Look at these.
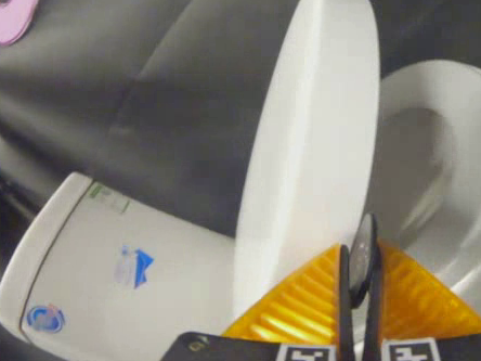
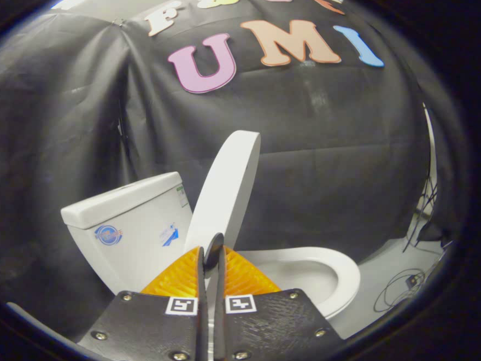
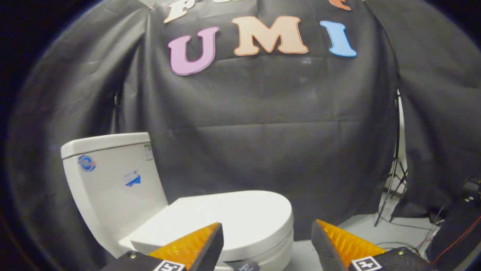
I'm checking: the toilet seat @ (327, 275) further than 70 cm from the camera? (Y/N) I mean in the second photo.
N

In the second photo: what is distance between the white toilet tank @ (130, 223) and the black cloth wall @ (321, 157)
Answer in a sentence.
That's roughly 62.4 cm.

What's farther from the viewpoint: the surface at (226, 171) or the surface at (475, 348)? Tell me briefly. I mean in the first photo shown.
The surface at (226, 171).

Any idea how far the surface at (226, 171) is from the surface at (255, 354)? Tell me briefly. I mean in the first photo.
Best guess: 71.3 cm.

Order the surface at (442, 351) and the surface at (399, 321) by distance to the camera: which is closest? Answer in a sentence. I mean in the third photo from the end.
Pretty sure it's the surface at (442, 351).

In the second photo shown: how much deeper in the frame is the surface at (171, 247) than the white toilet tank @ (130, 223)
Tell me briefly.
Just about 10.2 cm.

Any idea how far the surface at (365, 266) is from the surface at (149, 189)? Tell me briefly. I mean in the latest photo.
Estimated: 62.7 cm.

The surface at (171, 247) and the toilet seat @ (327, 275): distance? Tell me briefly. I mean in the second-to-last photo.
Around 39.9 cm.

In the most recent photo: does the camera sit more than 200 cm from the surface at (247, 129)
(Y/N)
N

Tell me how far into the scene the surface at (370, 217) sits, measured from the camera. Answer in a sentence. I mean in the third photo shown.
It's 74.0 cm away.

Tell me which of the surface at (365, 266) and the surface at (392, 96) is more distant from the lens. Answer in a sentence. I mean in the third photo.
That's the surface at (392, 96).

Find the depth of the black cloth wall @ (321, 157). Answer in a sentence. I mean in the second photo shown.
I'd say 60.4 cm.

